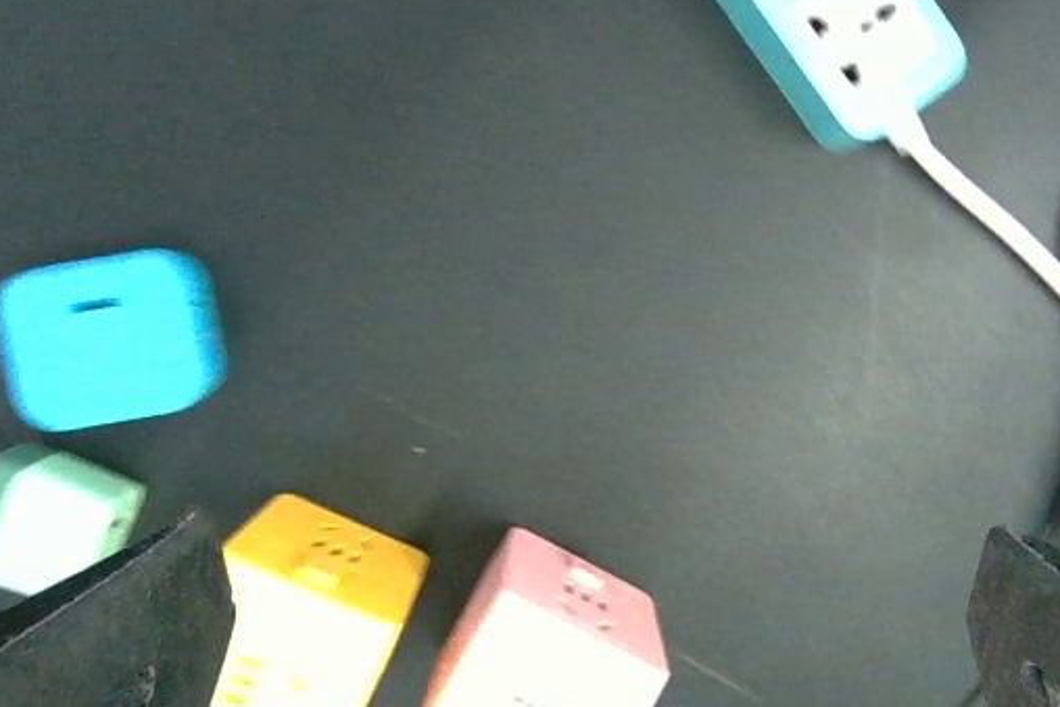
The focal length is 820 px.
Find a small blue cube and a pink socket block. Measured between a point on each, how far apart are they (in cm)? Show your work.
Small blue cube: at (105, 340), depth ≈ 27.6 cm
Pink socket block: at (549, 676), depth ≈ 24.7 cm
Gap across the image ≈ 18.3 cm
Depth gap = 27.6 - 24.7 = 2.9 cm
Distance = √(gap across the image² + depth gap²) = √(18.3² + 2.9²) = 18.5 cm
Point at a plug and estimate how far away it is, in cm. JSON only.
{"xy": [44, 514], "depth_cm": 27.1}
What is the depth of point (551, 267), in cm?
29.8
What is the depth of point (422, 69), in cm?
29.0
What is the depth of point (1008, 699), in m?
0.086
